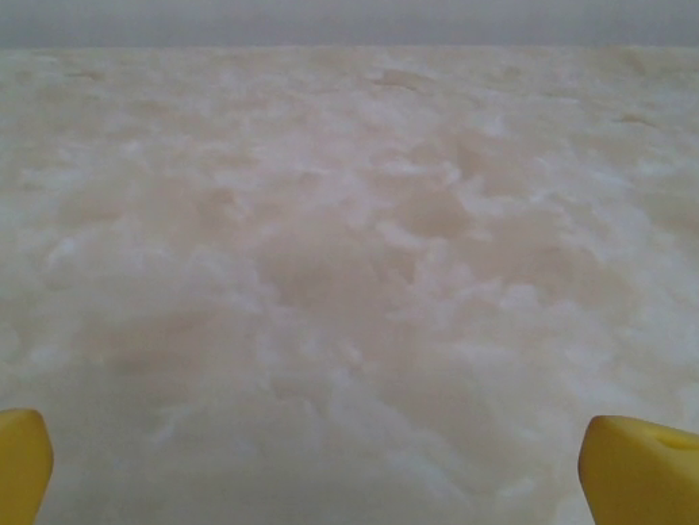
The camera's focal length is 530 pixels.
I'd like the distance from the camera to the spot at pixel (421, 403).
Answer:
Somewhere near 0.197 m.
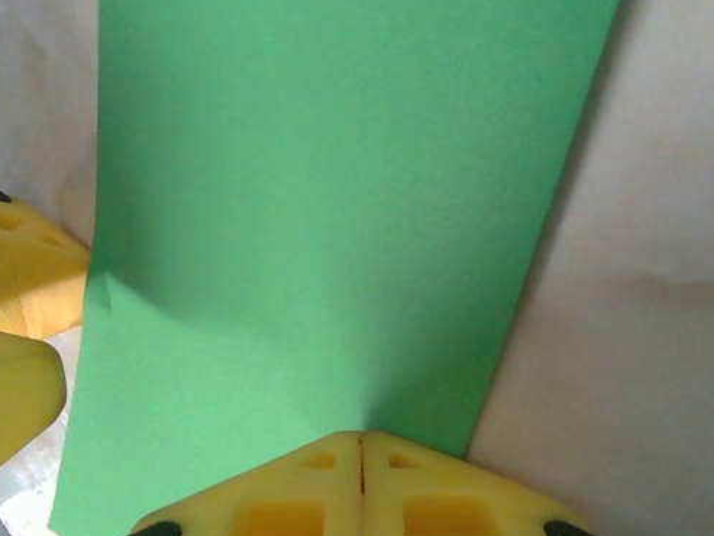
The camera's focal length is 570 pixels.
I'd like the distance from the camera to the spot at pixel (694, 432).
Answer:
Somewhere near 0.061 m.
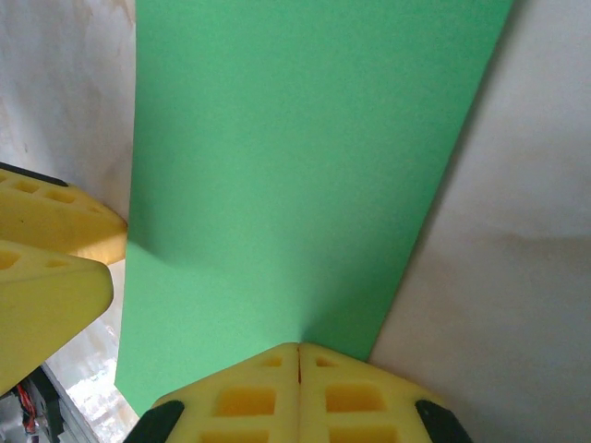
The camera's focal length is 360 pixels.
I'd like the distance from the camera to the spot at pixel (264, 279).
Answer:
Somewhere near 0.096 m.
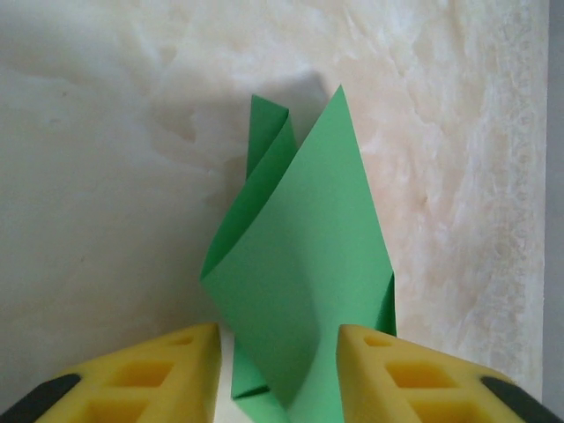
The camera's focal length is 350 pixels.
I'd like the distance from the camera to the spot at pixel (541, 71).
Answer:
Somewhere near 0.432 m.
